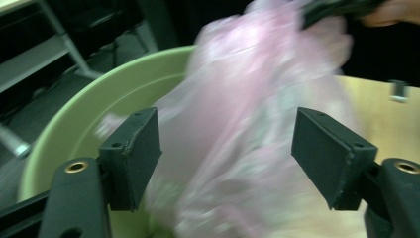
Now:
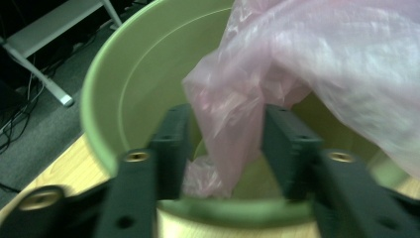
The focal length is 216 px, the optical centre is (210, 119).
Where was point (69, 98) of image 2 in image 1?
[26, 148]
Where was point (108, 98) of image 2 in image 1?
[53, 170]
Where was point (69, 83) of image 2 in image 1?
[28, 130]
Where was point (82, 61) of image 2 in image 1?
[43, 108]
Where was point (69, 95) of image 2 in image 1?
[27, 143]
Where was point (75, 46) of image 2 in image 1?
[36, 91]
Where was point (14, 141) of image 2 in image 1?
out of view
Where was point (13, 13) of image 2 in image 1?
out of view
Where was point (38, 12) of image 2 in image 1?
out of view
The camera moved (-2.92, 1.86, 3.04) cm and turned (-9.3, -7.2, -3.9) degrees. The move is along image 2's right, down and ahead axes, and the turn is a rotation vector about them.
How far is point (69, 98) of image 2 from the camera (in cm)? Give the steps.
In image 1: (26, 148)
Lens distortion: small
With the camera's turn undone = (26, 148) rotated by (9.3, 7.2, 3.9) degrees = (69, 101)
Disparity in y = 101 - 98 = 3 px, too small to triangulate
Depth by eye ≈ 145.9 cm
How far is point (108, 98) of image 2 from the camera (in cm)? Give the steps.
In image 1: (53, 170)
Lens distortion: small
With the camera's turn undone = (53, 170) rotated by (9.3, 7.2, 3.9) degrees = (92, 123)
Disparity in y = 123 - 98 = 25 px
Pixels from centre = 123 - 119 = 4 px
Depth = (focal length × move down - pixels from centre × move ahead) / disparity = (216 × 1.86 - 4 × 3.04) / 25 = (401.76 - 12.16) / 25 = 389.6 / 25 = 15.6 cm
